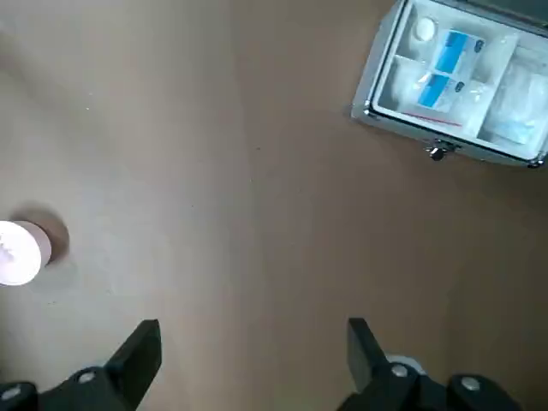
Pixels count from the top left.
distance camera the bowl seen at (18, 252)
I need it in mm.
613

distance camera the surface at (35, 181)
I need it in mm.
601

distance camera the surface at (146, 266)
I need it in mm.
624

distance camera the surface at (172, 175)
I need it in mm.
587

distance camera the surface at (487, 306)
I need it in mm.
607

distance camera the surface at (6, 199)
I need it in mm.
611

